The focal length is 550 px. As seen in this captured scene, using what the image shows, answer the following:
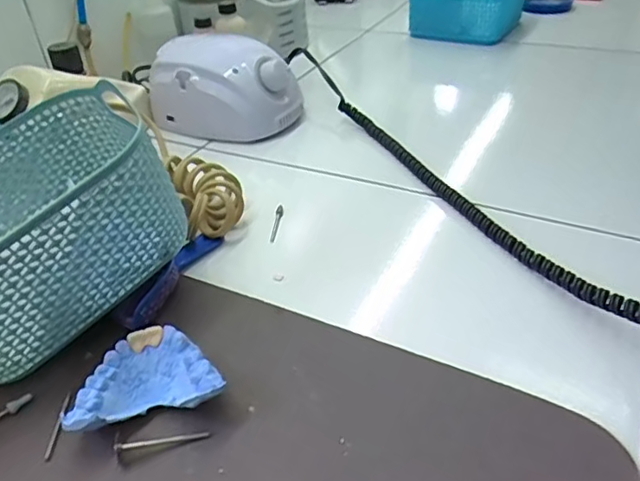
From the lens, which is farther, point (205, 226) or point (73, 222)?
point (205, 226)

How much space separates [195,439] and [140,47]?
0.548m

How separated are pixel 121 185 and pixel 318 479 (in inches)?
6.93

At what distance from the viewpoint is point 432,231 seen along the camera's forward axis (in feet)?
1.427

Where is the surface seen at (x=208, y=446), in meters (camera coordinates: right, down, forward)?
(-0.055, 0.101, 0.271)

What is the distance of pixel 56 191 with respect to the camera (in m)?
0.376

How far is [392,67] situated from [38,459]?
32.49 inches

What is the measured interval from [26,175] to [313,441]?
0.830ft

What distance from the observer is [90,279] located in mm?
300

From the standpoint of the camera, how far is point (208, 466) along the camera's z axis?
0.263 meters

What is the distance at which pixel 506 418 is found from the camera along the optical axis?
10.83 inches

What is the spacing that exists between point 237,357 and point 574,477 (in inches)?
7.06

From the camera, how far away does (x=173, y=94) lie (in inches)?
21.42

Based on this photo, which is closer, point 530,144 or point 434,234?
point 434,234

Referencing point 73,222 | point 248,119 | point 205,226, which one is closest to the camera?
point 73,222

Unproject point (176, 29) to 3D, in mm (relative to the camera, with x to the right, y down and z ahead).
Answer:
(-175, -256, 671)

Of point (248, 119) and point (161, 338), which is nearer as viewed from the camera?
point (161, 338)

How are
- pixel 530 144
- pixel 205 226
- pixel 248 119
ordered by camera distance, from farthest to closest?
pixel 530 144, pixel 248 119, pixel 205 226

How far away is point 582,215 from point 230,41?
3.422ft

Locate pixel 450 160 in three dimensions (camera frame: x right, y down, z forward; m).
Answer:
(0.281, -0.173, 1.193)

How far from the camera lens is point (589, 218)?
130.6cm

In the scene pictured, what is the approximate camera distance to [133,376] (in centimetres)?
29.7

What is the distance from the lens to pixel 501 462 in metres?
0.256
